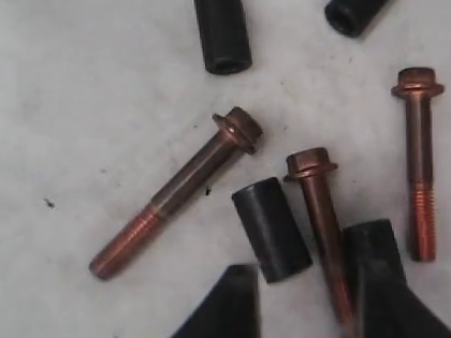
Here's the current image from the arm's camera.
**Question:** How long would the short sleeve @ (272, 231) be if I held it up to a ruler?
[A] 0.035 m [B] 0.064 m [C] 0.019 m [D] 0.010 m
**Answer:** A

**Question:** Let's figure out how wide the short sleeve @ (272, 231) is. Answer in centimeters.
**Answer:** 1.8 cm.

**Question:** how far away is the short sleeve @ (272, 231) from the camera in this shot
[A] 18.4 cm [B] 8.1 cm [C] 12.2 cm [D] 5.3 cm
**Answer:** A

